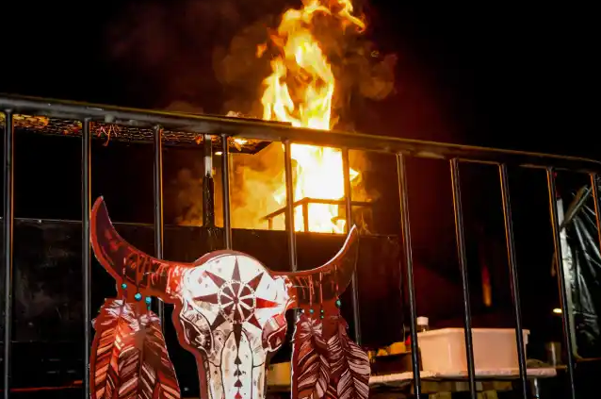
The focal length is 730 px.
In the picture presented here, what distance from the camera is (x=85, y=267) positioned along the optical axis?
6.80 ft

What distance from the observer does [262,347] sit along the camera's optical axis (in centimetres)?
221

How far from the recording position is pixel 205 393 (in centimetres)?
211

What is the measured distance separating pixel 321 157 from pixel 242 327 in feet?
18.9

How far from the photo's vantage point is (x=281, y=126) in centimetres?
251

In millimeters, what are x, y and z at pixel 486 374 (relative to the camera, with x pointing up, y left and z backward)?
(-873, -925, -3657)

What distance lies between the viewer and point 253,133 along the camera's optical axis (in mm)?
2435

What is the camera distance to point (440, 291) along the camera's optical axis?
9197 millimetres

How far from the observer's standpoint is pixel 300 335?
2.29 m

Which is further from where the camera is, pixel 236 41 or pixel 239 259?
pixel 236 41

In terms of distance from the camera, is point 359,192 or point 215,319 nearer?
point 215,319

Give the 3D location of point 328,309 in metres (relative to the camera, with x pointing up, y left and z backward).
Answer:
(-0.36, -0.09, -2.37)

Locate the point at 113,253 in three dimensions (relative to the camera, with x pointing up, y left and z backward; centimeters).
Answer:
(-15, 54, -207)

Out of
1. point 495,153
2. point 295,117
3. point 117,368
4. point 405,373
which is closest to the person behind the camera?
point 117,368

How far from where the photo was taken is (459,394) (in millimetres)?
6160

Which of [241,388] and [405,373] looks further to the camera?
[405,373]

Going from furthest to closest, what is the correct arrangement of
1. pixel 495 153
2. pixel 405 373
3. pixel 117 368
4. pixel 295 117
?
pixel 295 117
pixel 405 373
pixel 495 153
pixel 117 368

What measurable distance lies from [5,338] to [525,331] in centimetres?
320

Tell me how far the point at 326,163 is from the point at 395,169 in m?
1.31

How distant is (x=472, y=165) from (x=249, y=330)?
7.50 meters

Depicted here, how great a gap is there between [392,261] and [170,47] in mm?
4858

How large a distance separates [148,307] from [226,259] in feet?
0.92

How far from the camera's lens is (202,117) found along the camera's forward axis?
2387mm
